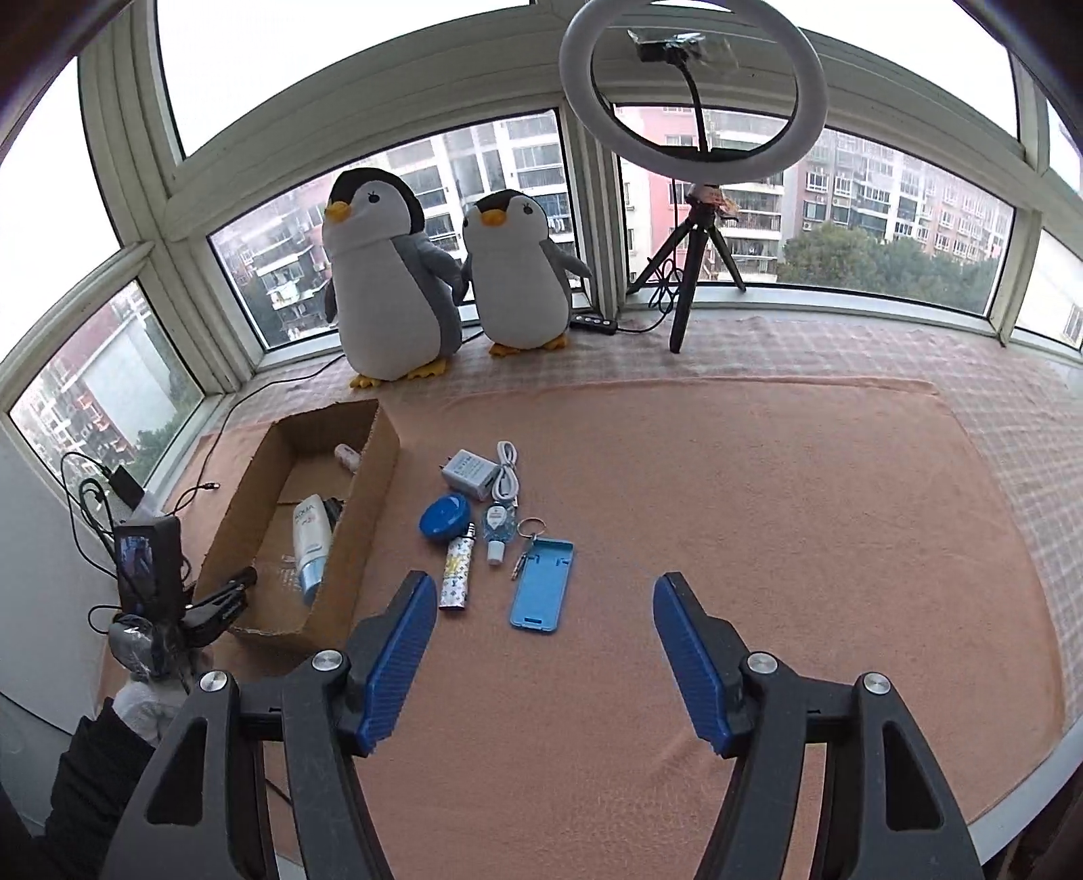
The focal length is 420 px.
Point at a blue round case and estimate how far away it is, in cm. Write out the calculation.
Location: (444, 516)
Edges: (425, 538), (469, 502)
Span in the image = √((469 − 425)² + (538 − 502)²) = 57 px
Physical span ≈ 5.1 cm
Depth = focal length × physical span ÷ span in the image = 420 × 5.1 ÷ 57 = 37.6 cm
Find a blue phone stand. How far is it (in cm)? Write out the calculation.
Location: (542, 593)
Edges: (515, 578), (566, 589)
Span in the image = √((566 − 515)² + (589 − 578)²) = 52 px
Physical span ≈ 4.2 cm
Depth = focal length × physical span ÷ span in the image = 420 × 4.2 ÷ 52 = 33.9 cm
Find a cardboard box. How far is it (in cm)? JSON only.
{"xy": [380, 468], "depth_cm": 40.1}
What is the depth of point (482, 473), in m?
0.383
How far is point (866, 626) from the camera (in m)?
0.244
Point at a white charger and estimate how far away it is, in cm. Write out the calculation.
Location: (469, 472)
Edges: (461, 493), (477, 455)
Span in the image = √((477 − 461)² + (493 − 455)²) = 41 px
Physical span ≈ 3.9 cm
Depth = focal length × physical span ÷ span in the image = 420 × 3.9 ÷ 41 = 40.0 cm
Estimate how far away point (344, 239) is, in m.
0.415
